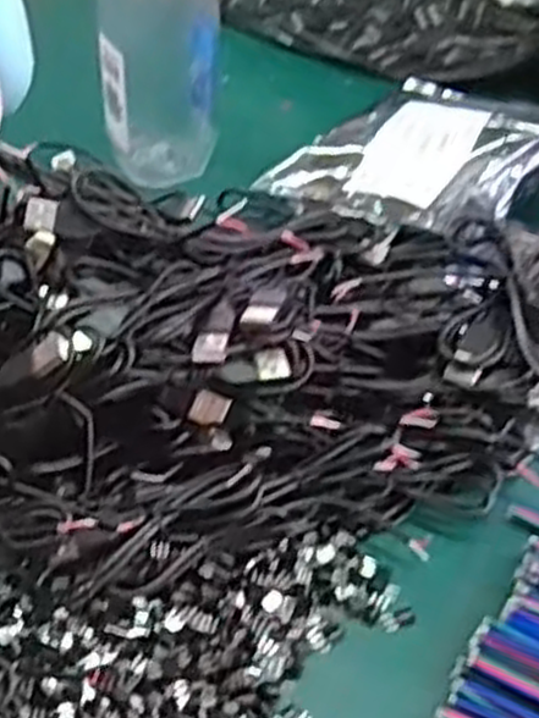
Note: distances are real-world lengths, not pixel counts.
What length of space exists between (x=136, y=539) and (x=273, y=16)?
1.305ft

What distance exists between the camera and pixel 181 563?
0.336 meters

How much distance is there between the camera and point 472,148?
0.483 metres

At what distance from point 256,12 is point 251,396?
345 mm

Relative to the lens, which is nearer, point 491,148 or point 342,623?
point 342,623

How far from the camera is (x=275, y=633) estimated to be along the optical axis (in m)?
0.325

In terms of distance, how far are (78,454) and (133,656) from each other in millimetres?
86

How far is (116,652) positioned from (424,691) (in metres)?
0.106

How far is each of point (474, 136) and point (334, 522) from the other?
8.87 inches

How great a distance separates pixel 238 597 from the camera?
32.8 cm

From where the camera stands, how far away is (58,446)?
35.8 cm

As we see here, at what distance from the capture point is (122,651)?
31.0cm

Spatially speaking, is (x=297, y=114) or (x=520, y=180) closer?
(x=520, y=180)

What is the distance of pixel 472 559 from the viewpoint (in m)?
0.356

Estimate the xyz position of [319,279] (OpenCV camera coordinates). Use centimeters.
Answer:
(2.0, -3.3, 39.8)

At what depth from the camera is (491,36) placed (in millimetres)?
560

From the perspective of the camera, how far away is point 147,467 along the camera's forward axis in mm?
367

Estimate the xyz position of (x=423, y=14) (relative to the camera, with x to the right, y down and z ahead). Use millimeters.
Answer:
(87, -197, 560)

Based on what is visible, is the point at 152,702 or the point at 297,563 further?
the point at 297,563

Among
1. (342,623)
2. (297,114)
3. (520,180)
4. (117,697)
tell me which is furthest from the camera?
(297,114)

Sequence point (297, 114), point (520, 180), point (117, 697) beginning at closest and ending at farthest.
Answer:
point (117, 697), point (520, 180), point (297, 114)

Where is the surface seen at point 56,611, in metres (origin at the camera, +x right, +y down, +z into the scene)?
(-0.076, 0.090, 0.326)

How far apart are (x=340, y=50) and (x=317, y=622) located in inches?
15.15
